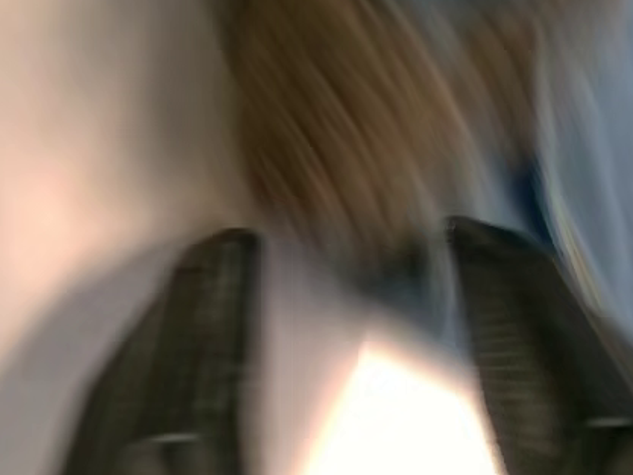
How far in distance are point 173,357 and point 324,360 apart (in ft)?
0.136

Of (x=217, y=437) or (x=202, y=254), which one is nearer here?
(x=217, y=437)

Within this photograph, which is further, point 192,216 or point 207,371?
point 192,216

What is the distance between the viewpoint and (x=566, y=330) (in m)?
0.069

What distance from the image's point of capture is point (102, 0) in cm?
9.2

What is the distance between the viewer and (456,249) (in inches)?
3.45

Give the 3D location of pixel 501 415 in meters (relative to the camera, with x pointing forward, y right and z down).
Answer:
(0.078, 0.024, 0.023)

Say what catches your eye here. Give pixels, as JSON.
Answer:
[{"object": "belt", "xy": [325, 114]}]

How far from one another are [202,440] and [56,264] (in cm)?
3.9

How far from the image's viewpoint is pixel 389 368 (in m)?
0.109

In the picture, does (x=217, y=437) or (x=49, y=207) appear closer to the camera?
(x=217, y=437)

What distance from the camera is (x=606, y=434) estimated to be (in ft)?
0.198

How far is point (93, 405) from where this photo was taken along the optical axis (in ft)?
0.215

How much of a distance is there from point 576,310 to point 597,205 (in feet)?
0.289

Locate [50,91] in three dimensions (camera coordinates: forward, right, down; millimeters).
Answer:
(87, -40, -22)

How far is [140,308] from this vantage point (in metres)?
0.083

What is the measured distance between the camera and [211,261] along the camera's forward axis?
0.083 metres
